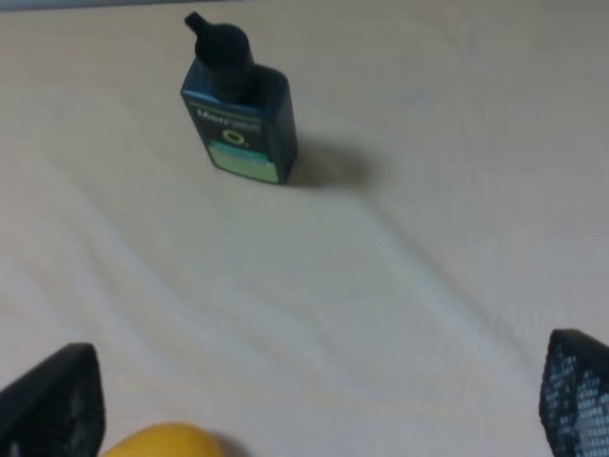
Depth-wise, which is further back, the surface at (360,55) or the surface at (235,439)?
surface at (360,55)
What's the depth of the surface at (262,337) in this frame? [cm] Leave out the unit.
41.0
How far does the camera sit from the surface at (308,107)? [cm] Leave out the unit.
48.1
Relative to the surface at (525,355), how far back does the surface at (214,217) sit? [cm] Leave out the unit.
6.8
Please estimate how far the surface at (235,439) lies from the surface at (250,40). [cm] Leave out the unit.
33.6
